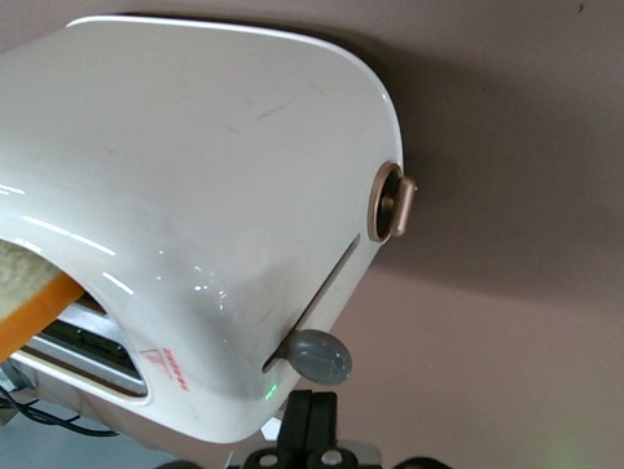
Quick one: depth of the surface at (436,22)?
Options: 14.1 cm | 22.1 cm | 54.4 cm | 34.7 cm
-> 22.1 cm
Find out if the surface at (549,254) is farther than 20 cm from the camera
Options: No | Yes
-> Yes
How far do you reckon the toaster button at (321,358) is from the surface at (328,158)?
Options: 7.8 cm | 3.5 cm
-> 7.8 cm
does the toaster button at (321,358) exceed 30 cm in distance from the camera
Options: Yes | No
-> No
